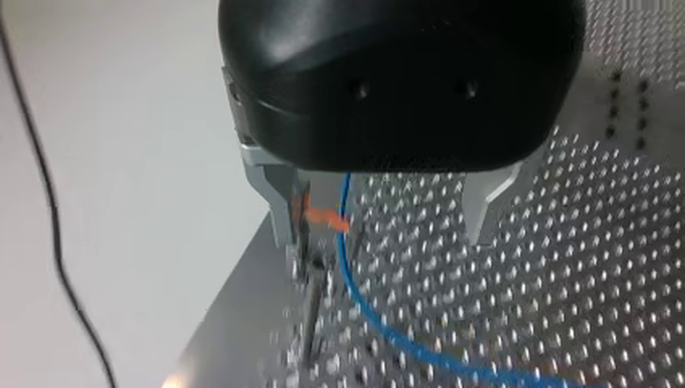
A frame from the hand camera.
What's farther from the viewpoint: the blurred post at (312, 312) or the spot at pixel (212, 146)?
The spot at pixel (212, 146).

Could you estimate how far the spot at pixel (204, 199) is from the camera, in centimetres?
Approximately 39.5 cm.

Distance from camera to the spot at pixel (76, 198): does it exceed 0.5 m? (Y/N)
N.

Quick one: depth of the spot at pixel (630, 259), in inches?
Approximately 15.9 in.

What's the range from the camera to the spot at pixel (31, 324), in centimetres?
Approximately 32.6 cm.

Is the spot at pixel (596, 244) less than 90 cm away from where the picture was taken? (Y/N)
Y.

